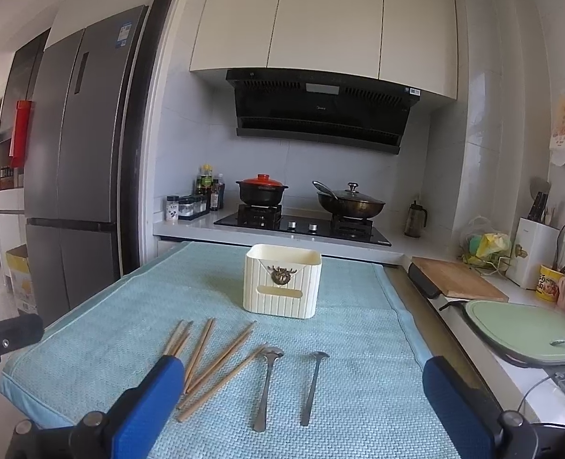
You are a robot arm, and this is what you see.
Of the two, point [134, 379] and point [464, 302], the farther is point [464, 302].
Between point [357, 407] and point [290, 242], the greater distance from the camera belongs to point [290, 242].
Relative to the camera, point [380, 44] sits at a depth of 108.7 cm.
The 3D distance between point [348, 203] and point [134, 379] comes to 105.7 cm.
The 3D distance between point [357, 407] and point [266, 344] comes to 20.5 cm.
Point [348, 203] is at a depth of 122.0 cm.
